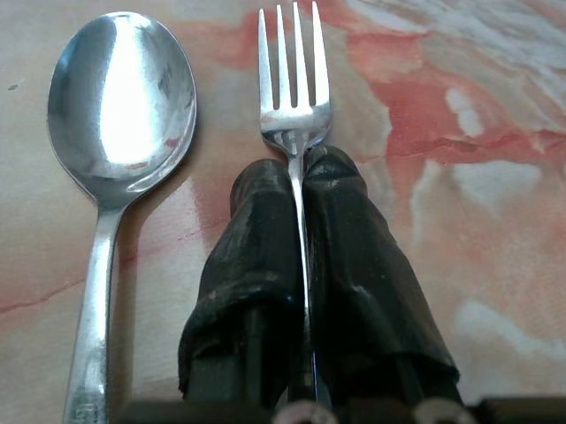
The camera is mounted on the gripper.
Who's farther from the camera here, point <92, 160> or point <277, 103>? Reply in plain English. -> Point <277, 103> sits farther back.
what is distance of point <167, 148> to the camera
Reply in plain English. -> 4.3 inches.
Depth of point <92, 25> from the viewer? Reply in plain English. -> Approximately 4.8 inches.
Estimate the distance that separates point <277, 103> and point <84, 235>. Reply in plain English. -> Close to 3.0 inches.
